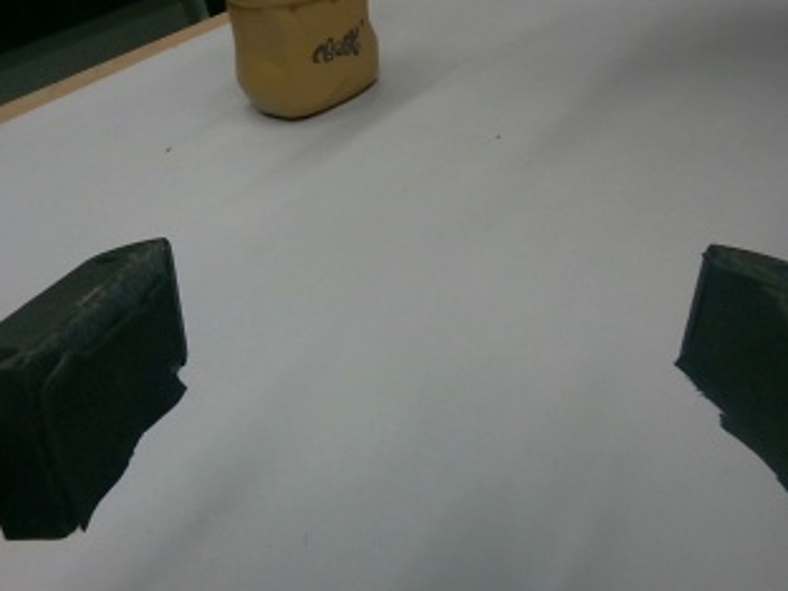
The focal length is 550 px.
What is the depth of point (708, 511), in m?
0.133
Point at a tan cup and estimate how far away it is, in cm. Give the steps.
Location: (306, 46)
Edge pixels: (236, 53), (377, 53)
Apparent size = 377 - 236 = 141 px
Real size ≈ 7.9 cm
Distance from the camera = focal length * real size / apparent size = 550 * 7.9 / 141 = 30.8 cm
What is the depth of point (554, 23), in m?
0.376
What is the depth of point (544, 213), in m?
0.226
